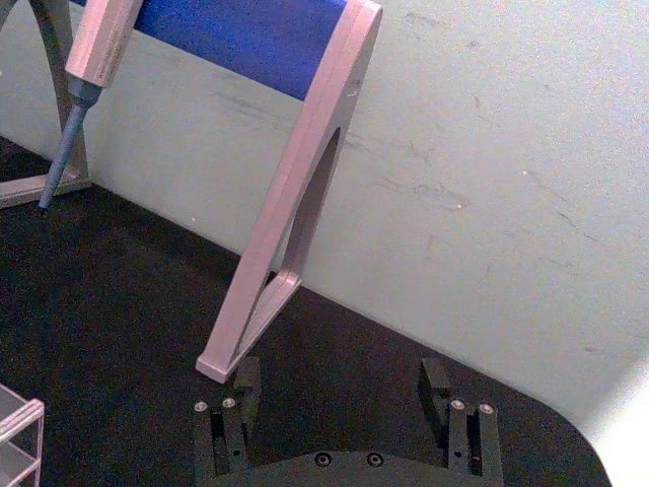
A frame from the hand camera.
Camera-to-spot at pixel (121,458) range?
23.2 cm
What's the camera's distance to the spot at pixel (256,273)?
28.1 cm
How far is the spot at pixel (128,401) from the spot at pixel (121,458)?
3.9 cm
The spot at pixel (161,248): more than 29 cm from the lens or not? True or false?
true
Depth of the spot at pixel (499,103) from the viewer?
34.9 cm
